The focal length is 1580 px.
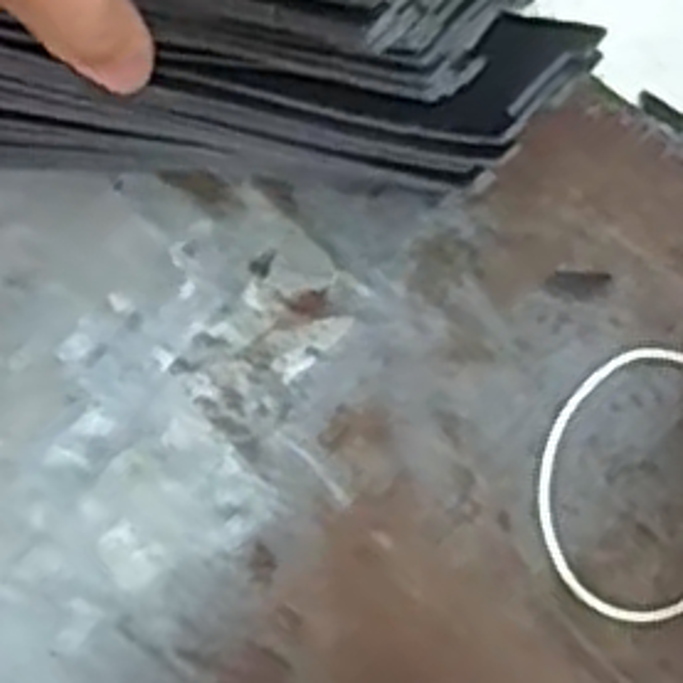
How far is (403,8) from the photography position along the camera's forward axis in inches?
12.19

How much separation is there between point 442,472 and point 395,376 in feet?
0.083

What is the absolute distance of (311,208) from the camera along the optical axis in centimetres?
38.3

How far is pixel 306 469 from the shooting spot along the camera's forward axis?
36.2 centimetres

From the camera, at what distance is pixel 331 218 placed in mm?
382

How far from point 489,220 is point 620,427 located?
6.0 cm

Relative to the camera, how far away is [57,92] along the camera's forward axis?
1.178 ft

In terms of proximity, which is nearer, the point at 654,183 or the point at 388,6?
the point at 388,6

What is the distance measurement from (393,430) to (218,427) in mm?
40

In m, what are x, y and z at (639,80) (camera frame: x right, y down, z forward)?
(0.075, -0.066, 0.392)

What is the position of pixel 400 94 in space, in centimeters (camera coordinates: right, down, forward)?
(1.3, -5.2, 33.2)

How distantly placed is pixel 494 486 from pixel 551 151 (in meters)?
0.086

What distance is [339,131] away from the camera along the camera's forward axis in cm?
35.2

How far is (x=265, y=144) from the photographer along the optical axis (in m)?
0.365

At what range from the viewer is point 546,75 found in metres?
0.347

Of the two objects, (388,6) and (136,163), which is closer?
(388,6)

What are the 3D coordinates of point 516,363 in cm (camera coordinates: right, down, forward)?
(4.1, 0.5, 36.8)

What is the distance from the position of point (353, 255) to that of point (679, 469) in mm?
91

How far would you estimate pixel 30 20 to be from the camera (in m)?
0.308

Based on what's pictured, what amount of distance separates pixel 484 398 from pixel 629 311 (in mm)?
41
